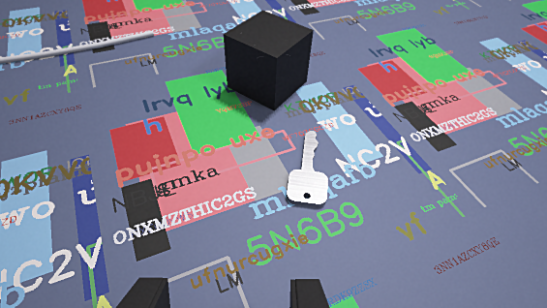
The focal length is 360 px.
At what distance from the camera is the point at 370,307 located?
15.6 cm

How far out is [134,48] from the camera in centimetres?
28.0

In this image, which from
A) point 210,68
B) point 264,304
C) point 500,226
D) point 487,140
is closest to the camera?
point 264,304

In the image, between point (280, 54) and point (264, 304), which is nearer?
point (264, 304)

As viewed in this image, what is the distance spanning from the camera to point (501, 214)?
190mm

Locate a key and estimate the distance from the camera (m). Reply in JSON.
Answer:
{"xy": [308, 178], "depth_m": 0.197}

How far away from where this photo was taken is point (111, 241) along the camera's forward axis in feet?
0.566

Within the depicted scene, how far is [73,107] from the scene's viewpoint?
233mm

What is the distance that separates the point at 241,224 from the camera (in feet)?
0.594

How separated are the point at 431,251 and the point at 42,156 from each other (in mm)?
216

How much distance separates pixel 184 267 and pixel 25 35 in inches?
9.62

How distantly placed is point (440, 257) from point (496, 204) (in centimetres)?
5.2

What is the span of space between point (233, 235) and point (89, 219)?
73 millimetres

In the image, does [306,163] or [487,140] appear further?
[487,140]

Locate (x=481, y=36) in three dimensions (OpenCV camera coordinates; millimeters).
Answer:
(186, -105, 315)

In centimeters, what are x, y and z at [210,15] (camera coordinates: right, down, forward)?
(-5.6, -12.3, 31.9)

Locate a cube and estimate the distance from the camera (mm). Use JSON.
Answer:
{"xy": [267, 58], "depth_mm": 213}

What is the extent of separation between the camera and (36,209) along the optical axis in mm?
183

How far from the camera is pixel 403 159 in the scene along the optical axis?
0.214m
